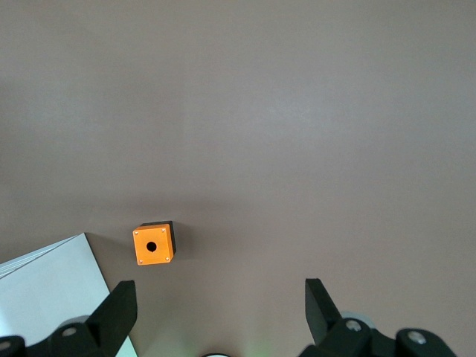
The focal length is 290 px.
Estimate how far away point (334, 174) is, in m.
0.651
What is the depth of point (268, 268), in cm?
67.7
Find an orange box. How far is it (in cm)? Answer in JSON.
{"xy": [154, 238], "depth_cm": 60.8}
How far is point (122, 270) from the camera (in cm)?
68.0
